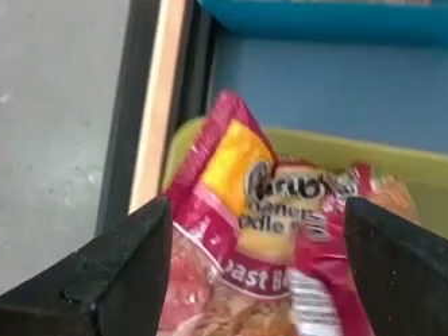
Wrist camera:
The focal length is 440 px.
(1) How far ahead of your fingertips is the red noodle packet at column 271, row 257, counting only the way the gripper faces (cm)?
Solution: 7.9
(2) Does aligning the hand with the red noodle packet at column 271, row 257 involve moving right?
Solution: Yep.
